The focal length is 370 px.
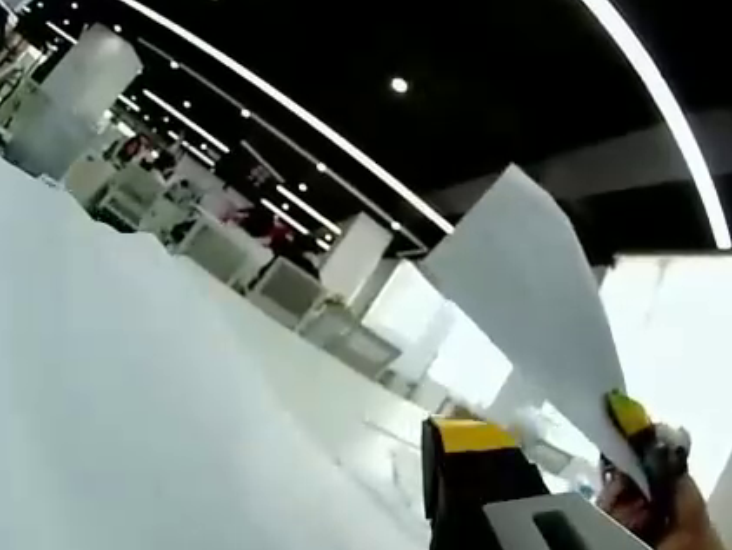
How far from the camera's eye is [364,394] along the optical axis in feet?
2.649

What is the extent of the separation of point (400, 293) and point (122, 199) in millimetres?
2601

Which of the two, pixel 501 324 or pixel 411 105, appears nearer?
pixel 501 324

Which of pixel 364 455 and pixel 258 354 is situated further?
pixel 258 354

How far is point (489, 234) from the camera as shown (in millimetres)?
256

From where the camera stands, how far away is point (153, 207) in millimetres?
2946

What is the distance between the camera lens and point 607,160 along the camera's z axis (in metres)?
2.158

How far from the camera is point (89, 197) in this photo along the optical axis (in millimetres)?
2602

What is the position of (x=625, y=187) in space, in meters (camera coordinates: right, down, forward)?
(2.016, -0.615, 2.246)

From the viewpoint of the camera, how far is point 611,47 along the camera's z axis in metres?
1.385

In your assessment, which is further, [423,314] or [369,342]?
[423,314]

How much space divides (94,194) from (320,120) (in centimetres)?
267.2

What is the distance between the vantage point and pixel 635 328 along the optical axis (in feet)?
8.002

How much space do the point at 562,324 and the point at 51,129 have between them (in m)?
2.311

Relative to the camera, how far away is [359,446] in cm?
40.7

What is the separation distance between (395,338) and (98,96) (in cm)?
625.5

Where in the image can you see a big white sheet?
[66,404]

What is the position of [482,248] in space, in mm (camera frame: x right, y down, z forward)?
(82, -18, 248)
